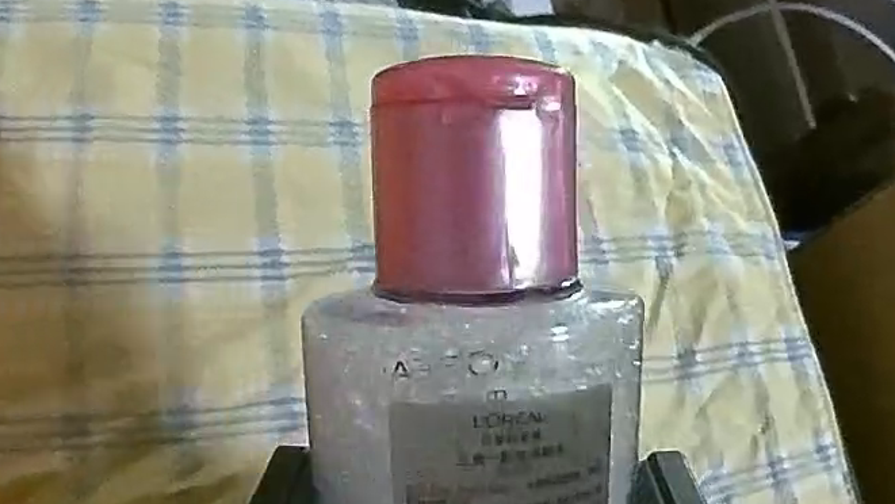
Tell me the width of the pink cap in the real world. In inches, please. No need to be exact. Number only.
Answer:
1
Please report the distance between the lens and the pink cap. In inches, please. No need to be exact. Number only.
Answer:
4
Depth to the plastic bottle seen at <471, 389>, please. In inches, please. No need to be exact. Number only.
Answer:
4
